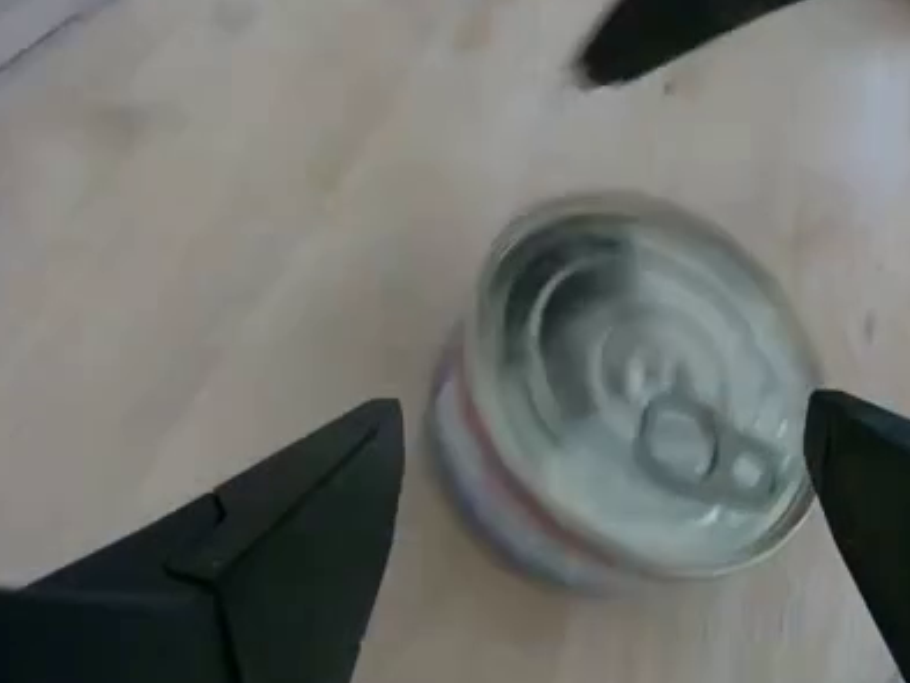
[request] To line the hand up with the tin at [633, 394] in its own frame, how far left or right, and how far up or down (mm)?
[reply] Go 12 mm right and 24 mm down.
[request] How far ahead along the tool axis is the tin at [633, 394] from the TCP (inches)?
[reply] Roughly 2.1 in.
